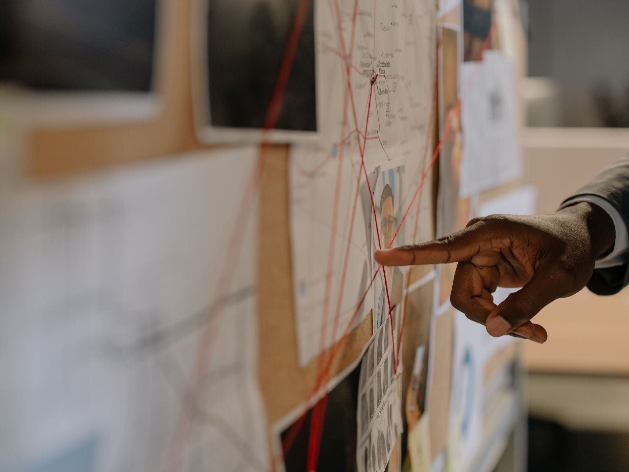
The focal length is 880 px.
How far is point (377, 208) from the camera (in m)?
0.610
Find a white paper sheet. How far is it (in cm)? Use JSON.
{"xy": [489, 123], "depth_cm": 89.4}
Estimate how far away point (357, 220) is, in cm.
58.2
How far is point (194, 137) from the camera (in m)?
0.451
